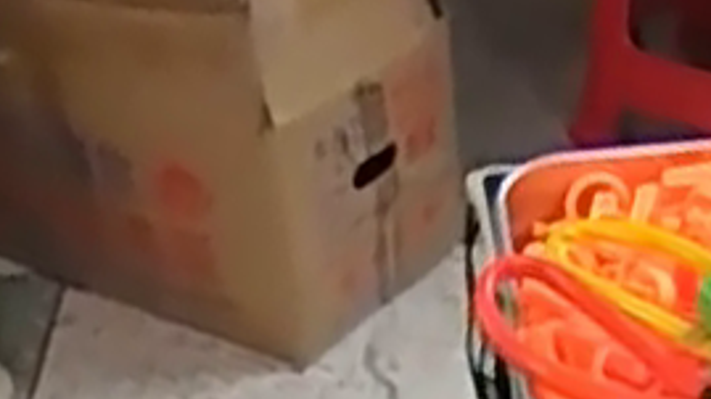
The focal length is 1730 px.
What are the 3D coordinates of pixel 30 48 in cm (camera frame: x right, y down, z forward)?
(-32.3, -15.1, 176.2)

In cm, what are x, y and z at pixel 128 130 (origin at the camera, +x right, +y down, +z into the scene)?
(-22.6, -6.9, 175.6)

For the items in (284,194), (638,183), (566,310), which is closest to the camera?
(566,310)

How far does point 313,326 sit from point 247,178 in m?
0.169

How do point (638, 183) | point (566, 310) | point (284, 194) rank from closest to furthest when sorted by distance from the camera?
point (566, 310) → point (638, 183) → point (284, 194)

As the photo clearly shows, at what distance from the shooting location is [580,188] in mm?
632

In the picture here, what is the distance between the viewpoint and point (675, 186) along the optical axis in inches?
24.64

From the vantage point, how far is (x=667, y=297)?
56.2 centimetres

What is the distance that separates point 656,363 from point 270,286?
1237 millimetres

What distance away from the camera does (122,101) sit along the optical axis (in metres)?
1.743

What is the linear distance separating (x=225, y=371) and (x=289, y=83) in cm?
30.2

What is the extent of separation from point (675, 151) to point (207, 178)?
1141 mm

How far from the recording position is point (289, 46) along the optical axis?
1.690m

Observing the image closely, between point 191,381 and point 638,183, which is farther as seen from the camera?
point 191,381

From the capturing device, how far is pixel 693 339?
536 millimetres

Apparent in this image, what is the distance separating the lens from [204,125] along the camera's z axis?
5.654ft

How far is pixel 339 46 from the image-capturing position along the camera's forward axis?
5.675 feet

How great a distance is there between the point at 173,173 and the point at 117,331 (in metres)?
0.226

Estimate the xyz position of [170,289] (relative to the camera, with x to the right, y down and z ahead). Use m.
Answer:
(-0.191, 0.093, 1.831)

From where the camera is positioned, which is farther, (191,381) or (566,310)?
(191,381)

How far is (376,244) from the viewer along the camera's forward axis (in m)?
1.833

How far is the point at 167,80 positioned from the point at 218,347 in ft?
0.940

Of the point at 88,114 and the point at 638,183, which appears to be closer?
the point at 638,183
